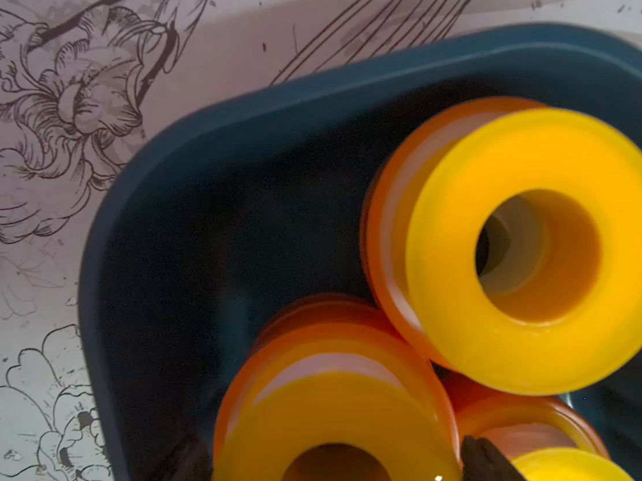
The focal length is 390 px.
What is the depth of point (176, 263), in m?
0.141
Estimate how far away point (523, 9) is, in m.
0.155
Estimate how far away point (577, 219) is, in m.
0.089
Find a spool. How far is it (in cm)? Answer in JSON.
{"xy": [538, 326], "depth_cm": 8.7}
